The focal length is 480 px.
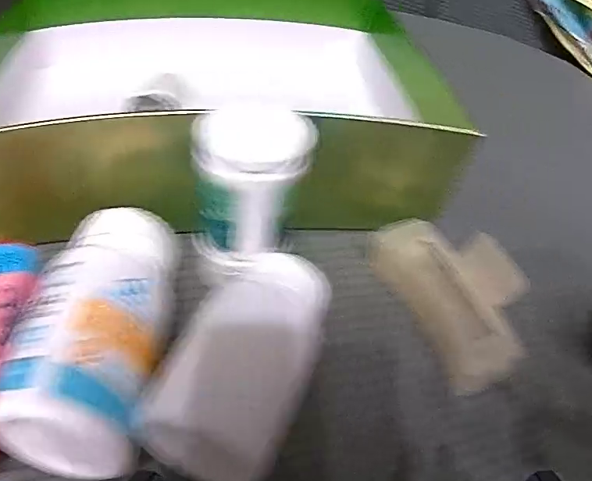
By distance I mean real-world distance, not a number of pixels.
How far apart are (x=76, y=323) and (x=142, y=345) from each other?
0.023m

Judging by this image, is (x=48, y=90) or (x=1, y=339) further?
(x=48, y=90)

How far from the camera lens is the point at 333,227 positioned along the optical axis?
266mm

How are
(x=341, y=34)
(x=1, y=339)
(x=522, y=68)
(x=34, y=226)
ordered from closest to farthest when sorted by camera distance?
(x=1, y=339), (x=34, y=226), (x=341, y=34), (x=522, y=68)

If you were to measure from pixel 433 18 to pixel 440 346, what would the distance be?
1.757 ft

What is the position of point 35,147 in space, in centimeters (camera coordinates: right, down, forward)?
(-11.8, -4.8, 19.5)

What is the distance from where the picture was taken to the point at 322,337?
20.2 centimetres

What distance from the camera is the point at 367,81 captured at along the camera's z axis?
0.376 meters

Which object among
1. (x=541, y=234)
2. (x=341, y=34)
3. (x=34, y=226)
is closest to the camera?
(x=34, y=226)

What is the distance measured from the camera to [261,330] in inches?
6.11

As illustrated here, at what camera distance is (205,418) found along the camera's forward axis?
0.439 ft

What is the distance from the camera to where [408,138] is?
0.748ft

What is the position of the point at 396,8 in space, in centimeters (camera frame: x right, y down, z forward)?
(12.6, -32.8, 60.3)

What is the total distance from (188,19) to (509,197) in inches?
10.82

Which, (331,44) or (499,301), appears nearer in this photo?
(499,301)

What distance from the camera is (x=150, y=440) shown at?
0.141 meters

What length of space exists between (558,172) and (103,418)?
0.374 metres

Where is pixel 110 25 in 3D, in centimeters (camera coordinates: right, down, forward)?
(-14.7, -17.6, 33.4)

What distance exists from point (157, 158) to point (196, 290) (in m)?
0.064

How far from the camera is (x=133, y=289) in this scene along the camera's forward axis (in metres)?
0.152

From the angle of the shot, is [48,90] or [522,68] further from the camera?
[522,68]

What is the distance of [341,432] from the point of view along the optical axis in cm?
17.2

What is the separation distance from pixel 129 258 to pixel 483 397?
157 millimetres
